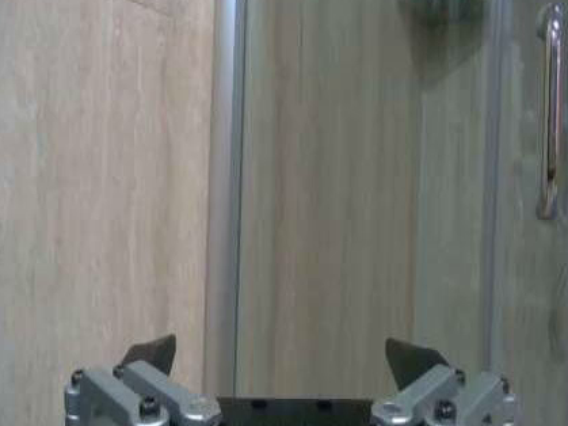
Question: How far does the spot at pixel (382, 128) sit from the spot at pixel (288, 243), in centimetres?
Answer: 45.4 centimetres

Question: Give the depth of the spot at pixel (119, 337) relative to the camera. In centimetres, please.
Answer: 56.6 centimetres

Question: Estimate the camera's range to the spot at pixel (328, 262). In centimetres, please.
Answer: 97.3 centimetres

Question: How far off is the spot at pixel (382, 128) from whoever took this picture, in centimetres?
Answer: 116.1 centimetres

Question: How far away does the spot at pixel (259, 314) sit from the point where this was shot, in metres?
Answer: 0.775 metres

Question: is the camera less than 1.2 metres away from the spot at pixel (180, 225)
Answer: yep

